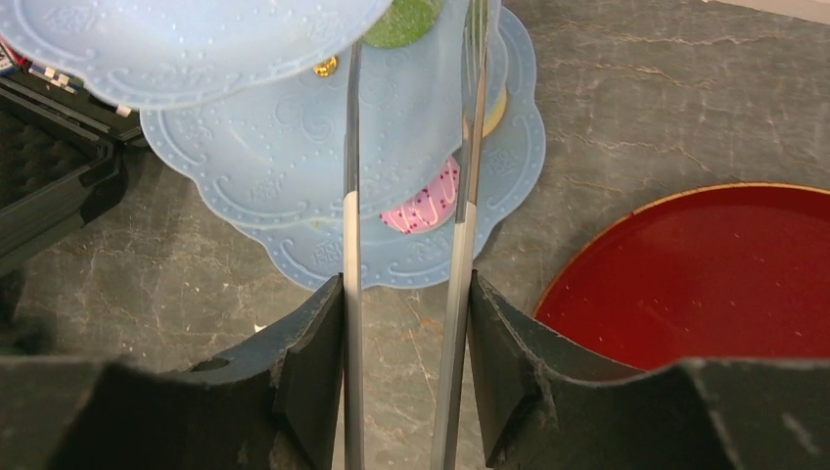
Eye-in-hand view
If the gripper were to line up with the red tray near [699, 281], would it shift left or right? right
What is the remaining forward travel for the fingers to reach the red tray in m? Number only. 0.075
